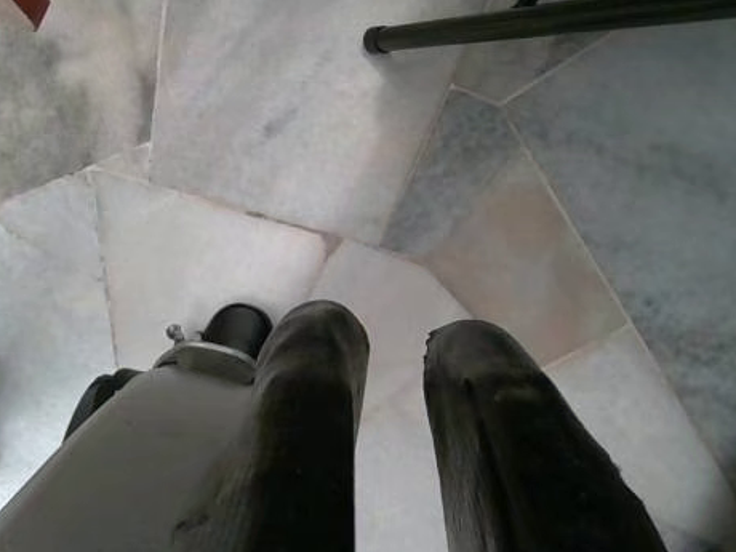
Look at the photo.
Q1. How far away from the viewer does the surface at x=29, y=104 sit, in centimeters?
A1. 61.3

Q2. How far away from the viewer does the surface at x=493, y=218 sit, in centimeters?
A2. 65.5

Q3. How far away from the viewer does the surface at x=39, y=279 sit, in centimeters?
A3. 61.5

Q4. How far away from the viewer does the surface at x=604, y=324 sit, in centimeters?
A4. 66.7

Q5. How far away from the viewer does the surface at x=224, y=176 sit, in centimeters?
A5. 63.0

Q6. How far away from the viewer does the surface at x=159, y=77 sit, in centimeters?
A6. 62.4

